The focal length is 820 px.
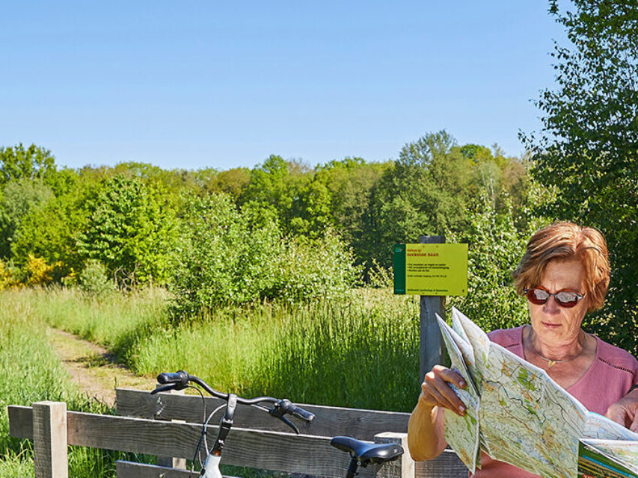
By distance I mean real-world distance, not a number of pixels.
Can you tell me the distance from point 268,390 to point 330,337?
2.63 feet

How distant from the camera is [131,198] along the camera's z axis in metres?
27.7

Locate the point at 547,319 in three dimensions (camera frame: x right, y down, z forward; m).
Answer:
(0.64, 0.23, 2.26)

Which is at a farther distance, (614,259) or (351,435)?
(614,259)

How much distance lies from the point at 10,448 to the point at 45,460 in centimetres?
199

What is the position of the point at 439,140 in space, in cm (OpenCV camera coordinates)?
(698, -568, 4696)

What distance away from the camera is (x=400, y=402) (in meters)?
6.42

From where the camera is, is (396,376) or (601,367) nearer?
(601,367)

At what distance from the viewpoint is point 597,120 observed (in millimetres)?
6192

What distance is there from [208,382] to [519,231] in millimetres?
4320

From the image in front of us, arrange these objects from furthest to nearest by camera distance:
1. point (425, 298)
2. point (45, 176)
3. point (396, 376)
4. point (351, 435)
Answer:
point (45, 176)
point (396, 376)
point (425, 298)
point (351, 435)

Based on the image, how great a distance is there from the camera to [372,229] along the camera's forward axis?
1743 inches

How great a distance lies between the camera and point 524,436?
1782 millimetres

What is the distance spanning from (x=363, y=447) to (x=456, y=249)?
2604mm

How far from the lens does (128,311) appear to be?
14857 millimetres

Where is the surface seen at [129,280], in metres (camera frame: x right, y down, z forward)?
(-6.19, 1.37, 27.37)

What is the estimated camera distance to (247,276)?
11.6 m

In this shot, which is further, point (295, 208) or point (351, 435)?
point (295, 208)

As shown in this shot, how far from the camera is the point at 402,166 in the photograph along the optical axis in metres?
45.9

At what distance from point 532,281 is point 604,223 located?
4084mm

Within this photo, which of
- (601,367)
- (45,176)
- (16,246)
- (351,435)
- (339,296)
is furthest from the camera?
(45,176)

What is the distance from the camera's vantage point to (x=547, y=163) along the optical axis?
6617mm

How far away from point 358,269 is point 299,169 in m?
45.5
